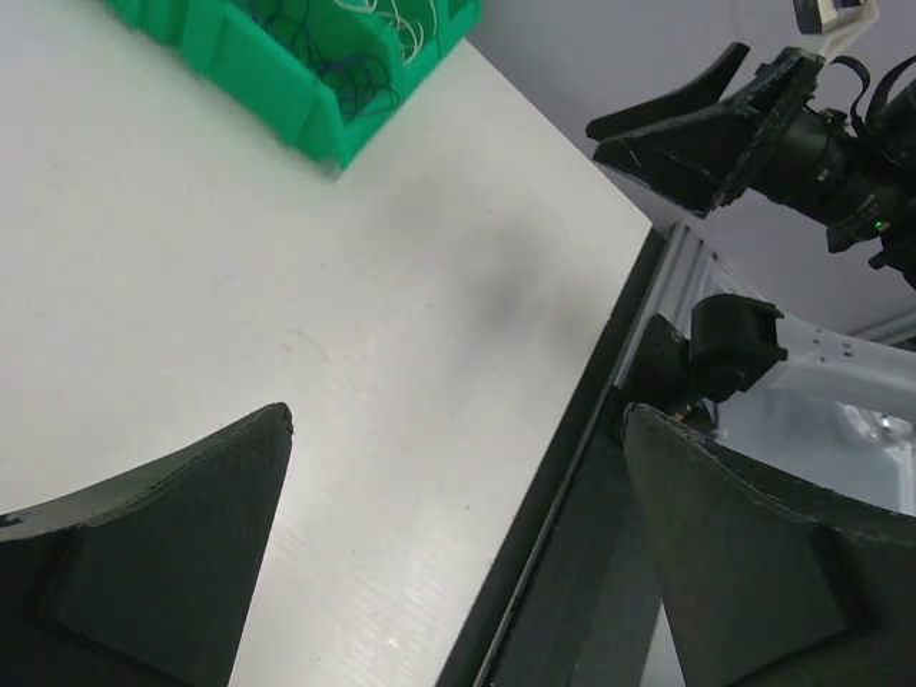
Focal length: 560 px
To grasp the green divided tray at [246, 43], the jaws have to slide left.
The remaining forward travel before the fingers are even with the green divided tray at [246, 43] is 387mm.
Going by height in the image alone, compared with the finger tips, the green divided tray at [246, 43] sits higher.
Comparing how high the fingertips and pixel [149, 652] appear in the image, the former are higher.
